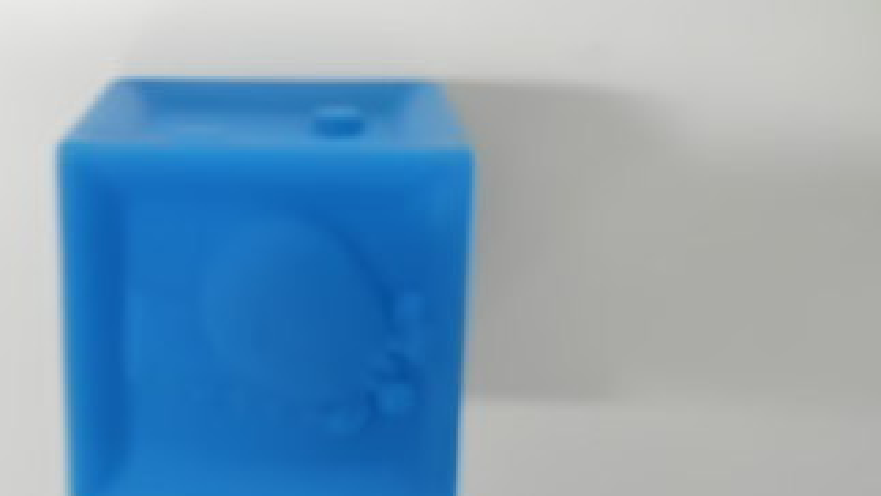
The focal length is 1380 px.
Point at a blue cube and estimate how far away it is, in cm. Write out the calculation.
Location: (263, 235)
Edges: (66, 298), (465, 298)
Size in the image = 465 − 66 = 399 px
True size ≈ 5.4 cm
Distance from the camera = focal length × true size / size in the image = 1380 × 5.4 / 399 = 18.7 cm
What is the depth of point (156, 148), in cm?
18.2
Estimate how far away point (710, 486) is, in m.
0.246
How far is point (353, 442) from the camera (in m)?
0.192
